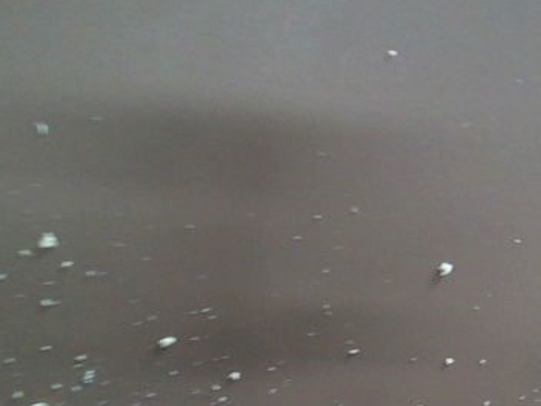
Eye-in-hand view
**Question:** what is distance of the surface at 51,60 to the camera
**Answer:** 26.2 centimetres

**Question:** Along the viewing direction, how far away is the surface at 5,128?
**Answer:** 26.6 centimetres

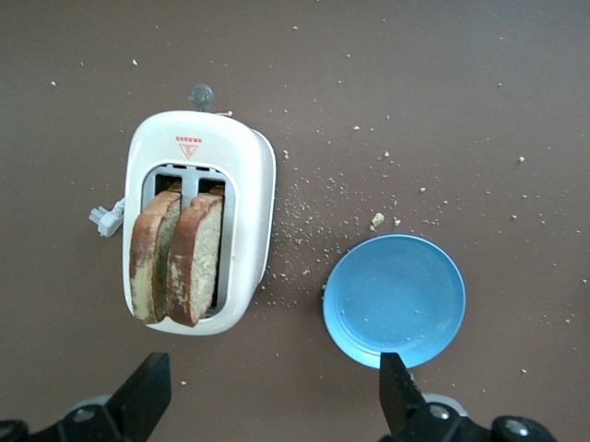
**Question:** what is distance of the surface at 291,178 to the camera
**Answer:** 48.9 centimetres

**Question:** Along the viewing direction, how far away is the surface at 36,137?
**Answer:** 48.1 centimetres

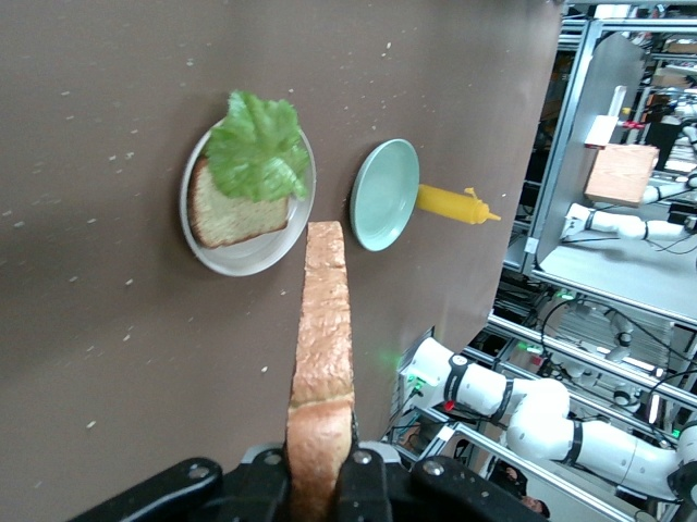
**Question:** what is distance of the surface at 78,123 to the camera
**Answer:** 35.0 centimetres

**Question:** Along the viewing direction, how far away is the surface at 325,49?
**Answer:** 55.0 centimetres

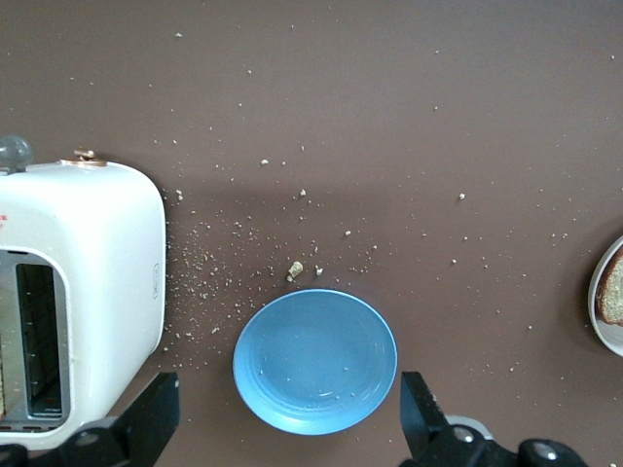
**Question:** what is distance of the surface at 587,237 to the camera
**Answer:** 46.3 centimetres

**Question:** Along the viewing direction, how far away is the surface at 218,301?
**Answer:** 44.9 centimetres

